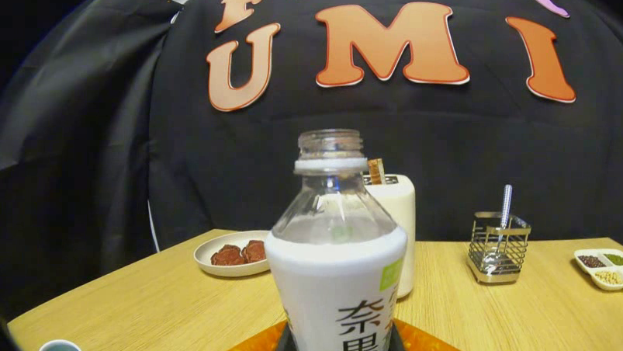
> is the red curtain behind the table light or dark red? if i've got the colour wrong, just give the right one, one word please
black
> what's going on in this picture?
a clear bottle with a white label is right in front of the camera, with a wooden table behind it holding a dish of dark reddish food, a white container, a wire holder and a small divided tray, and big letters on a backdrop above.
> Please report the distance between the lens and the wooden table at (537, 317). Answer in m. Tell me briefly.
0.154m, roughly.
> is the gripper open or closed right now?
closed around something
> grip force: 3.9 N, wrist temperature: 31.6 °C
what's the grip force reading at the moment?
the grip force is 3.9 N.
